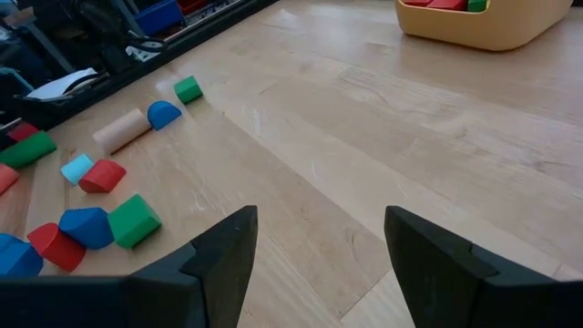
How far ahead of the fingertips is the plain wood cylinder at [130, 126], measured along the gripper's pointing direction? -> 25.4 centimeters
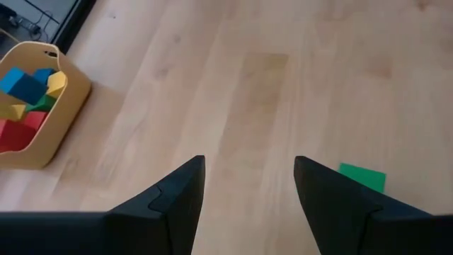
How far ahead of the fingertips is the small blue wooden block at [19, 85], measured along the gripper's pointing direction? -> 16.5 centimeters
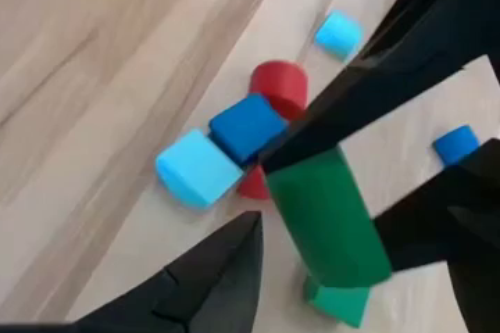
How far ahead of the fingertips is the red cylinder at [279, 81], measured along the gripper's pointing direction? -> 18.5 centimeters
